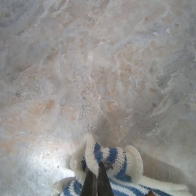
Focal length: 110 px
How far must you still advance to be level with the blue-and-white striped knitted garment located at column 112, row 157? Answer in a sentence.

Projected onto the approach axis, the distance from the fingertips to the blue-and-white striped knitted garment located at column 112, row 157 comes to 0.9 centimeters.

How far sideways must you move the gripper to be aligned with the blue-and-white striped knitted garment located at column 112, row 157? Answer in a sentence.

To be in line with the blue-and-white striped knitted garment located at column 112, row 157, the fingertips should slide 1.9 centimeters right.

